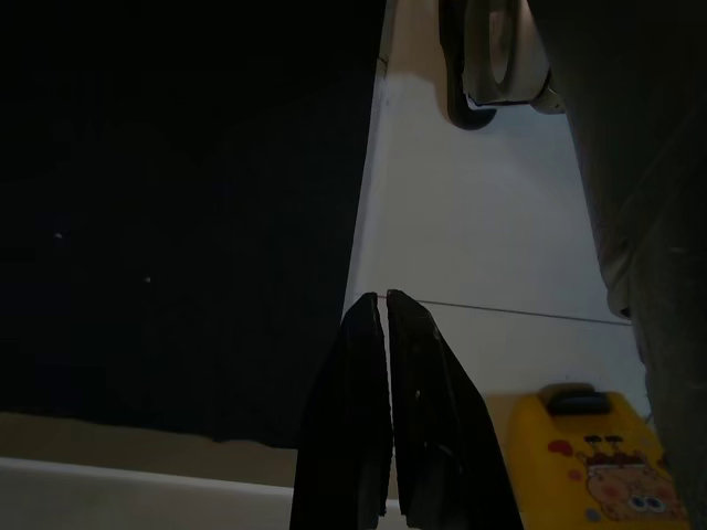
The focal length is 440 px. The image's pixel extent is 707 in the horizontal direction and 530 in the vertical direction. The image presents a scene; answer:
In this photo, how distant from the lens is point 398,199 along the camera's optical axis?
632 mm

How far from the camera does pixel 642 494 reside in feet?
2.006

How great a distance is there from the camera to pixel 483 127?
598 millimetres

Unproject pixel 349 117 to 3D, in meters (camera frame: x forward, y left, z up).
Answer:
(0.586, 0.005, 0.200)

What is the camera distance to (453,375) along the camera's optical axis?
0.254 ft

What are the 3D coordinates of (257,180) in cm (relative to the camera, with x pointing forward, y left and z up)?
(60.8, 13.2, 12.0)

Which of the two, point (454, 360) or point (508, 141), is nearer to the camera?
point (454, 360)

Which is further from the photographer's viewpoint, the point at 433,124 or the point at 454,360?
the point at 433,124

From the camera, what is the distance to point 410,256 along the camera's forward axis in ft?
2.198

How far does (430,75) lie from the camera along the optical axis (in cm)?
57.3

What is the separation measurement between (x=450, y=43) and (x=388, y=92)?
0.096 meters

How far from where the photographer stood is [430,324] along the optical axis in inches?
3.46

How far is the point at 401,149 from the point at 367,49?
136 mm

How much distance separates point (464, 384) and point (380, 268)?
23.20 inches

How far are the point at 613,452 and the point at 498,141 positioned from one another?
50.1 centimetres

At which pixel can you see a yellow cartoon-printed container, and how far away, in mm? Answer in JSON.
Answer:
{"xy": [584, 464], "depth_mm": 648}

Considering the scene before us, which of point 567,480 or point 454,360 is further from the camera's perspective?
point 567,480

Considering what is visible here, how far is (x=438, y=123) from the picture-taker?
0.592m
